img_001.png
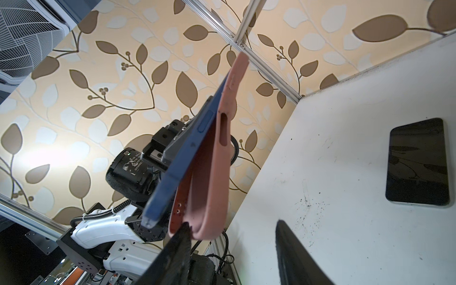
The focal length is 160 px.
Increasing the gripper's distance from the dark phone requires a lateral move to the left.
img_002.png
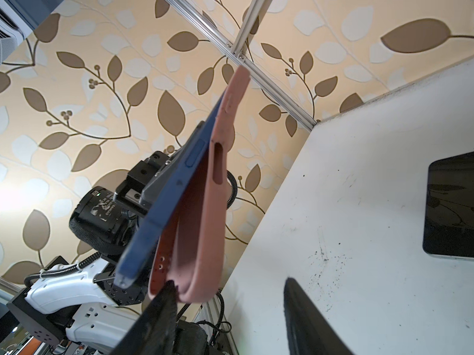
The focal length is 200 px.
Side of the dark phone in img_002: right.
